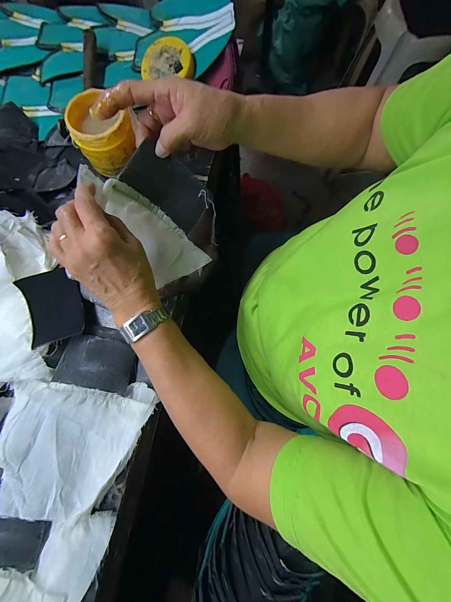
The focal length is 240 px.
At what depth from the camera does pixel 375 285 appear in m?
0.207

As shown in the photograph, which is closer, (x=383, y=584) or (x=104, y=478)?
(x=383, y=584)

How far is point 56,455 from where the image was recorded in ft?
0.987

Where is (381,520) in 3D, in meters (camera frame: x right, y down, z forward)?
(0.098, 0.138, 0.150)

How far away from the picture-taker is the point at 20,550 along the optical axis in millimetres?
284

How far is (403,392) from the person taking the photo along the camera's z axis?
0.513 ft

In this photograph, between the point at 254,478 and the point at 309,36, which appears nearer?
the point at 254,478

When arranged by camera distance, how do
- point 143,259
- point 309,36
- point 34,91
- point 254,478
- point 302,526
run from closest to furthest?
point 302,526
point 254,478
point 143,259
point 34,91
point 309,36

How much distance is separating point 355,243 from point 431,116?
132 mm

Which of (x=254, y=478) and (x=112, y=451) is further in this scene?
(x=112, y=451)

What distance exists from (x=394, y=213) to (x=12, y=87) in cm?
68.8

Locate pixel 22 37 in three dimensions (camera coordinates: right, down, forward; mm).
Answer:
(-402, -523, 473)

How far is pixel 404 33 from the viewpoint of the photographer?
2.235 feet

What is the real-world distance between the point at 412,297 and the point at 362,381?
2.83 inches

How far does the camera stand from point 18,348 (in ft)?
1.082

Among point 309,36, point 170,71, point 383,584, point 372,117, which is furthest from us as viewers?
point 309,36

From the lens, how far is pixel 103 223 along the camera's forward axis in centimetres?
23.1

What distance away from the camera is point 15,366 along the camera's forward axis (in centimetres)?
32.5

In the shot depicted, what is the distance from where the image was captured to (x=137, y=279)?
0.256 metres

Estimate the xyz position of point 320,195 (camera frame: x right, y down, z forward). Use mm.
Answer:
(430, -478, 1076)

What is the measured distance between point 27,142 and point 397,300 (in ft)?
1.953

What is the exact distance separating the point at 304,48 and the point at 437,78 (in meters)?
1.384

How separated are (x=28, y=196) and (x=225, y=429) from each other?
446mm
